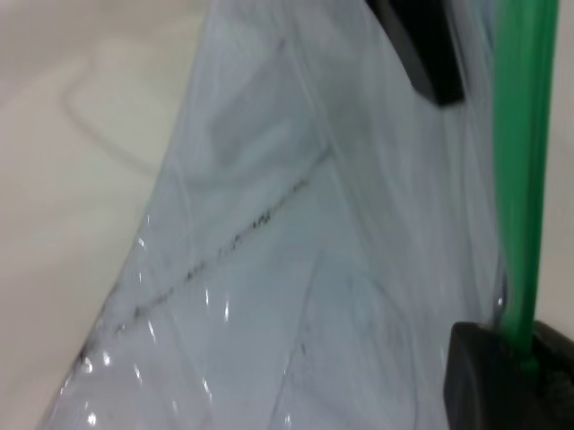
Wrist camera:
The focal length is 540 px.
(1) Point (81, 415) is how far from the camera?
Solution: 27.1cm.
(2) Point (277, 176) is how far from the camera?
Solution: 28.8cm.
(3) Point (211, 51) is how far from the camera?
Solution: 31.3cm.
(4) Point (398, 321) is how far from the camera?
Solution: 25.7cm.
